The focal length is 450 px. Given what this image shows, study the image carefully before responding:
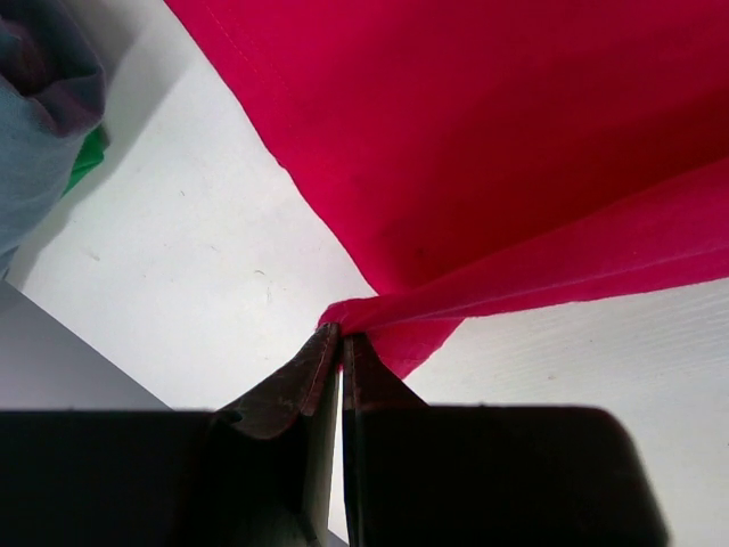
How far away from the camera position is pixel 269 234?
0.697 ft

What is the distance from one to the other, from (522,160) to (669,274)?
0.220 feet

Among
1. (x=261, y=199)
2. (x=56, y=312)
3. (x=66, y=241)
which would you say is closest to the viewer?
(x=261, y=199)

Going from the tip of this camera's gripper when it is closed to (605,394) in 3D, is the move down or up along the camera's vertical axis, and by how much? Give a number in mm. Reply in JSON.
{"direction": "down", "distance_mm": 40}

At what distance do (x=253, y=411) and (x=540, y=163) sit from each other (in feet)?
0.40

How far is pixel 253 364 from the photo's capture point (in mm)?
290

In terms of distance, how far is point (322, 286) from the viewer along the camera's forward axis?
8.88 inches

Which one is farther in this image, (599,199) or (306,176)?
(306,176)

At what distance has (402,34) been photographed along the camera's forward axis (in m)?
0.13

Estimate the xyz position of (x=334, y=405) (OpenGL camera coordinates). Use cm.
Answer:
(-0.5, -2.6, -9.3)

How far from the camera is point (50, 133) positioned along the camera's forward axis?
126 millimetres

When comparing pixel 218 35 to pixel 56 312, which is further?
pixel 56 312

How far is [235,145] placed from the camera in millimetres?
185

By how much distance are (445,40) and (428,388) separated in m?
0.18

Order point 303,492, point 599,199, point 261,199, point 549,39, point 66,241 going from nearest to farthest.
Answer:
point 303,492 → point 549,39 → point 599,199 → point 261,199 → point 66,241

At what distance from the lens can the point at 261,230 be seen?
0.21m

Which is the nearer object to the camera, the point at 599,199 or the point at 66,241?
the point at 599,199

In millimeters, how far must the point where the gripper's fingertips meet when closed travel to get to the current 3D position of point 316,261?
73

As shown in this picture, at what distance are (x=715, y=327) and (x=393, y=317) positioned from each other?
0.14 m

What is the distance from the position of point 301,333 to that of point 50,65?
165mm

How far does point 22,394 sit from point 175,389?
11.9 centimetres

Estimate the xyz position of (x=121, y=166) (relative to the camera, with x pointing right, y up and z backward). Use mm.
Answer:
(-113, 54, -209)

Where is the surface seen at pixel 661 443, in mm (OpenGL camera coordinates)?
(160, -86, -233)

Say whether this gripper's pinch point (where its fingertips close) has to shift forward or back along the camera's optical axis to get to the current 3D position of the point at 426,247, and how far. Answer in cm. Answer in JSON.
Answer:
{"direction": "forward", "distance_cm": 2.6}

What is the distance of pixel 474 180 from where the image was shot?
15.6 centimetres

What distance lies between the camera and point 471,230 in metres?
0.17

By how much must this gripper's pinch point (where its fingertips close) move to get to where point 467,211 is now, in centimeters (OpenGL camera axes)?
(4.5, 4.2, -1.4)
